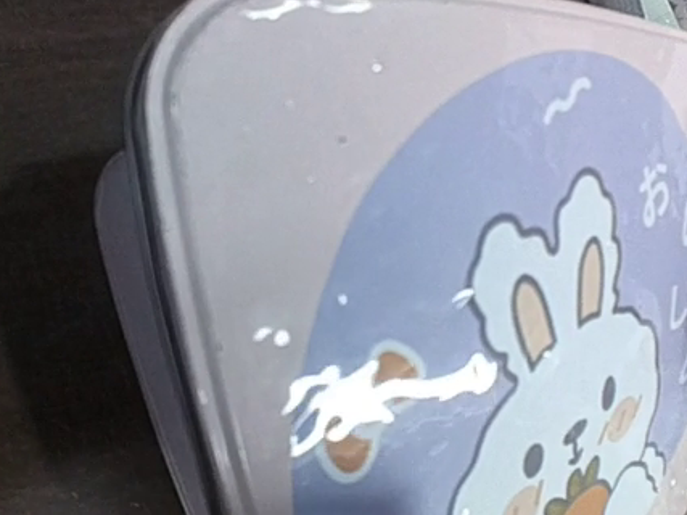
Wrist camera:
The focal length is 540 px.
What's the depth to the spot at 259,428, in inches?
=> 2.9 in
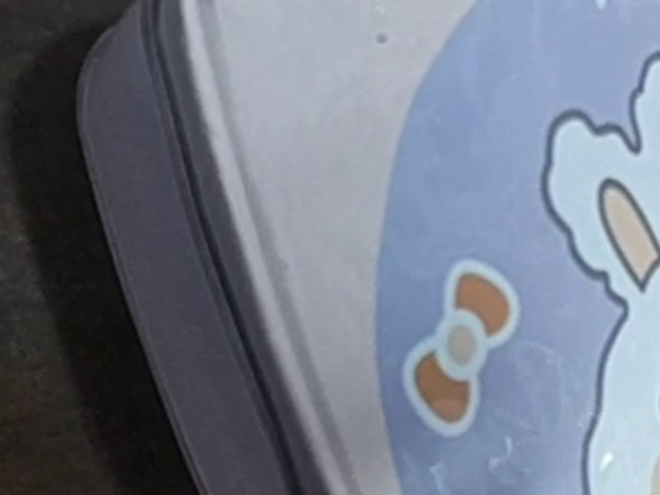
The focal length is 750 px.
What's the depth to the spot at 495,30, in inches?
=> 4.2 in
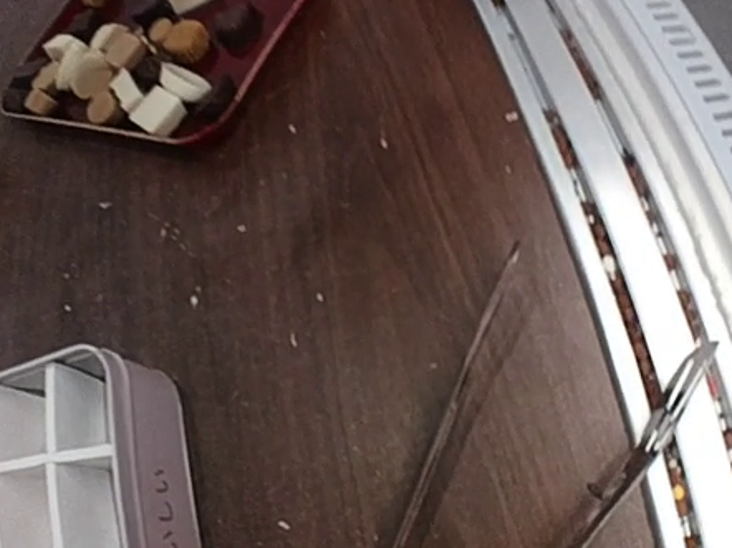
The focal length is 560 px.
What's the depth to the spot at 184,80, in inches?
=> 12.6 in
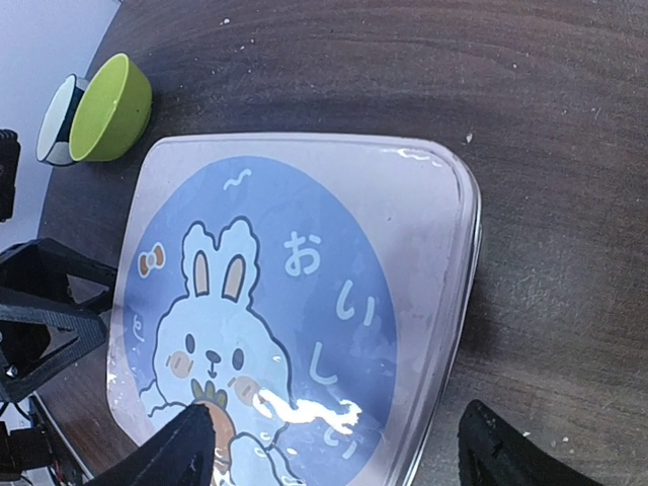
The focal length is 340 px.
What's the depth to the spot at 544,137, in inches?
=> 5.7 in
